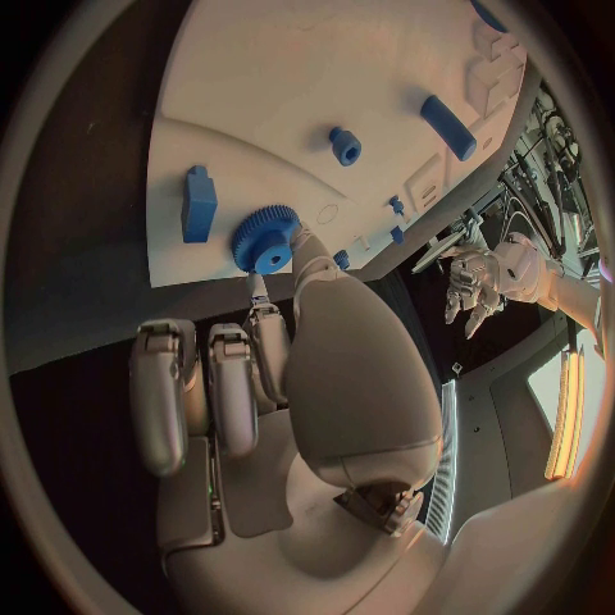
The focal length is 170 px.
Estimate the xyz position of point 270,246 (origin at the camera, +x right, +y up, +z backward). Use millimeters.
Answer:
(-23, 34, -118)

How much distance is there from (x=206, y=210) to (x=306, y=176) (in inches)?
2.80

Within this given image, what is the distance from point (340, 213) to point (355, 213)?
0.080 ft

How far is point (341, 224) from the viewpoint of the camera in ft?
0.593

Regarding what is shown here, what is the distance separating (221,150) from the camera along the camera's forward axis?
2.53 inches

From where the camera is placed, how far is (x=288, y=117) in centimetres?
5.7

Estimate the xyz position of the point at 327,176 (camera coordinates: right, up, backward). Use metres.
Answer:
(0.016, 0.067, -0.098)

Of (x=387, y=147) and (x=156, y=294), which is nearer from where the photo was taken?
(x=387, y=147)

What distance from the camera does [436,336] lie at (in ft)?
6.961

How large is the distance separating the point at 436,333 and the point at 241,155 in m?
2.907

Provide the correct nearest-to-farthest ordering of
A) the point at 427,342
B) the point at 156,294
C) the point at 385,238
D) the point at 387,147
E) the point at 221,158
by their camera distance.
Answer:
the point at 221,158, the point at 387,147, the point at 156,294, the point at 385,238, the point at 427,342

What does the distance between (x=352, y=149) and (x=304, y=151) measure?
2.5cm

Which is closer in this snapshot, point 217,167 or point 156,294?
point 217,167

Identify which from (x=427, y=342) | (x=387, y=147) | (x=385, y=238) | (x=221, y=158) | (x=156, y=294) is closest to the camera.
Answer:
(x=221, y=158)

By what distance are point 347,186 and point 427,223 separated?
0.374 m

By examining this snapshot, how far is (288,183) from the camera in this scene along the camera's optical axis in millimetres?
103

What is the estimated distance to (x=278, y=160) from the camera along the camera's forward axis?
8.5 cm

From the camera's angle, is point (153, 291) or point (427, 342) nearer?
point (153, 291)

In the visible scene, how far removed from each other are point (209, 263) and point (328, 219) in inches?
4.56

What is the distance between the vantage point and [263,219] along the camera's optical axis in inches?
4.29

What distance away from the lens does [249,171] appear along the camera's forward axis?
8.2 cm

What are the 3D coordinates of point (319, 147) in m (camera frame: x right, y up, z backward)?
(0.009, 0.069, -0.078)

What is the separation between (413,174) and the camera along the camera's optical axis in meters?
0.151
